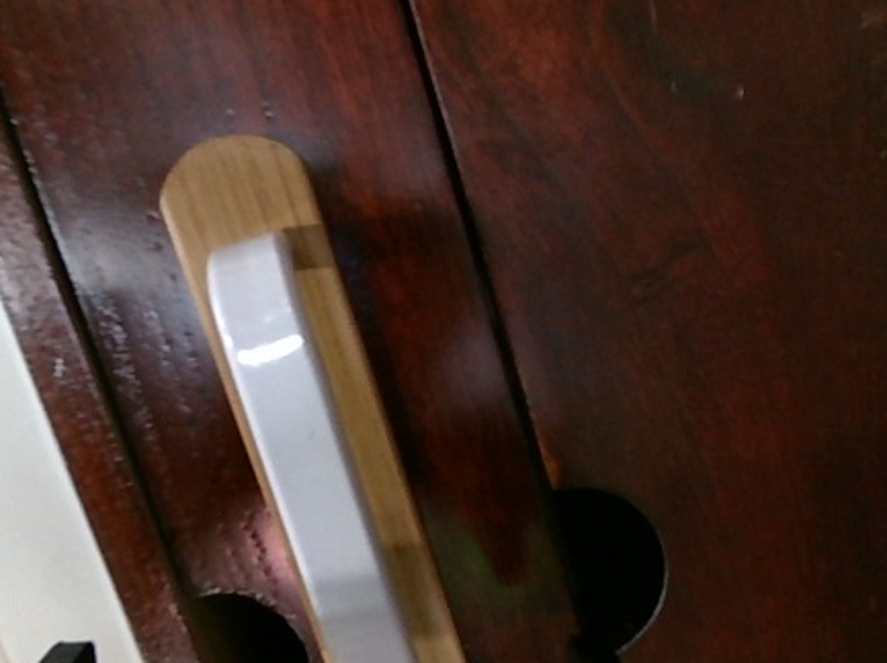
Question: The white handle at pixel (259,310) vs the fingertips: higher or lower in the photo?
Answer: higher

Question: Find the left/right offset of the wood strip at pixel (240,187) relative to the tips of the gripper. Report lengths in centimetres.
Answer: left 1.6 centimetres

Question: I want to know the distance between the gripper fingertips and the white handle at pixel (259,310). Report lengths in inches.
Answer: ~2.7 inches

